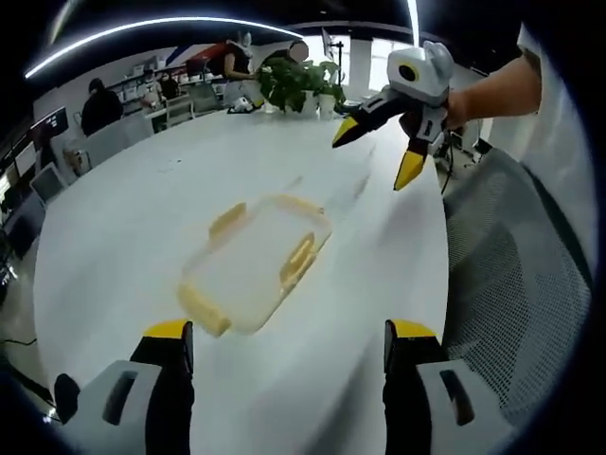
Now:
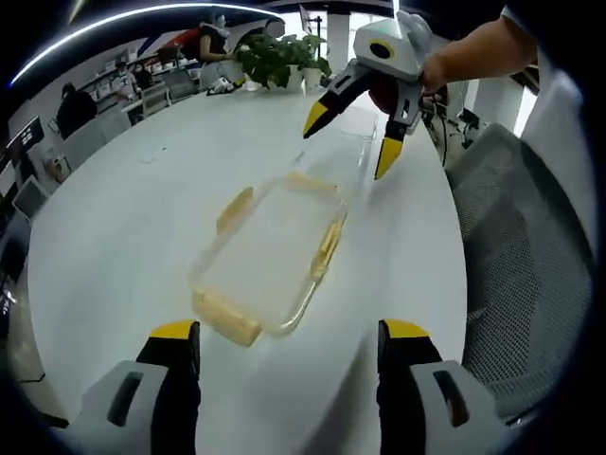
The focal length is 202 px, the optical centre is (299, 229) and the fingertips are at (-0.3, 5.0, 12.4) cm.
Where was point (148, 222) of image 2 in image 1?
[153, 224]
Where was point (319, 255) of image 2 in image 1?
[288, 266]
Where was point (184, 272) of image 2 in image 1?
[175, 273]
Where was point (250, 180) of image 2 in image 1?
[247, 197]
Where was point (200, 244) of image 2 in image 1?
[192, 247]
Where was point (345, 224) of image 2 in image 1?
[327, 243]
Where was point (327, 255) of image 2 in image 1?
[299, 268]
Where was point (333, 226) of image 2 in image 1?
[307, 242]
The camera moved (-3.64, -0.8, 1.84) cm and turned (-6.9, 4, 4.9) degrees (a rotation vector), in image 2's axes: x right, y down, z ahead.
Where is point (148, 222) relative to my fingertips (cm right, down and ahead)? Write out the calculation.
In image 1: (153, 224)
Lens distortion: too large to triangulate
Depth by eye: about 21.6 cm
Right of the camera: about -20.6 cm
Down from the camera: about -1.0 cm
From the fingertips = (right, down, depth) - fingertips = (-20.6, -1.0, 21.6) - (-0.3, 5.0, 12.4) = (-20.3, -6.0, 9.2) cm
Would closing now pinch that exact spot? no
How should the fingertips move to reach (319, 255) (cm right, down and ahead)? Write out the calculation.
In image 1: (288, 266)
Lens distortion: small
Corrected for the turn = (288, 266) rotated by (6.9, -4, -4.9) degrees = (276, 243)
Shift in x = 276 - 319 = -43 px
Pixels from centre = 276 - 299 = -23 px
Depth = (focal length * move right - pixels from centre * move ahead) / shift = (202 * (-3.64) - (-23) * 1.84) / (-43) = (-735.28 - (-42.32)) / (-43) = -692.96 / (-43) = 16.1 cm
Right of the camera = (x - centre x) * depth / focal length = (319 - 299) * 16.1 / 202 = 1.6 cm
Down from the camera = (y - centre y) * depth / focal length = (255 - 229) * 16.1 / 202 = 2.1 cm
From the fingertips = (right, down, depth) - fingertips = (1.6, 2.1, 16.1) - (-0.3, 5.0, 12.4) = (1.9, -2.9, 3.7) cm
Would closing now pinch that exact spot? no
